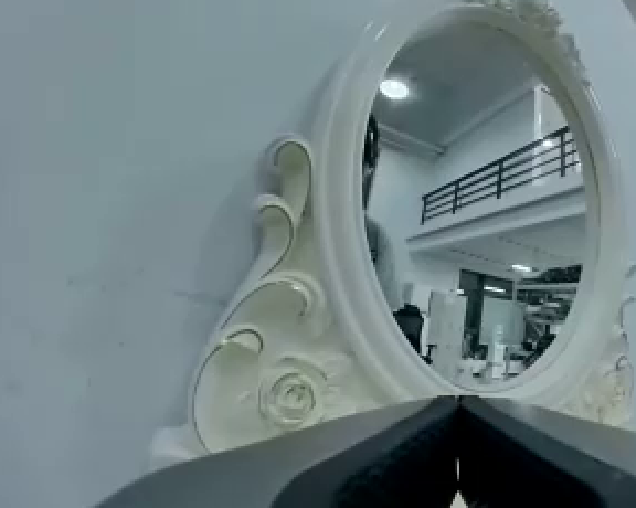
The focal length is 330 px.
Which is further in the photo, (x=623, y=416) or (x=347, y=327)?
(x=623, y=416)

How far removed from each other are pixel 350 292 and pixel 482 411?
0.232 m

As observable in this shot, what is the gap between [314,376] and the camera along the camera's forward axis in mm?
308

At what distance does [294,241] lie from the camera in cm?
32.0

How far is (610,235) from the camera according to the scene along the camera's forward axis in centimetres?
42.5

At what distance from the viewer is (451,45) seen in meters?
0.420

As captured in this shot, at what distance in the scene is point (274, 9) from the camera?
1.200ft

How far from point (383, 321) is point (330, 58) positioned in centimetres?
30.6

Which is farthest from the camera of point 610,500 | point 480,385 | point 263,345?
point 480,385

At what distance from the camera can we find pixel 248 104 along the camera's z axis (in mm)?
354

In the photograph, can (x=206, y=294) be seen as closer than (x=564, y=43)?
Yes

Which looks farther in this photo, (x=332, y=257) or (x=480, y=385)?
(x=480, y=385)

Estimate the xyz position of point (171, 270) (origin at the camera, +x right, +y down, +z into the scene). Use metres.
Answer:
(-0.139, 0.016, 0.332)

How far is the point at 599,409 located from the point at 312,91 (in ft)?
2.045

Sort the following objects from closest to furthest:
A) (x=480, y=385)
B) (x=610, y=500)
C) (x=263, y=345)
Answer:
(x=610, y=500) < (x=263, y=345) < (x=480, y=385)

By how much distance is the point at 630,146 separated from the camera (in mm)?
507

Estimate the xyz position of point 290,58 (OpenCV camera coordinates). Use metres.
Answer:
(-0.044, -0.221, 0.364)

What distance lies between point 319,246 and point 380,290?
0.074m

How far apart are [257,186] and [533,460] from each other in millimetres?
328

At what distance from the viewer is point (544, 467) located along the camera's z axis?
5.5 centimetres

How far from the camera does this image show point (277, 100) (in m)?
0.359

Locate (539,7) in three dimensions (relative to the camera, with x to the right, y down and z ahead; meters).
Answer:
(0.338, -0.428, 0.390)

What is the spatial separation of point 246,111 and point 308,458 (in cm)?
34.8
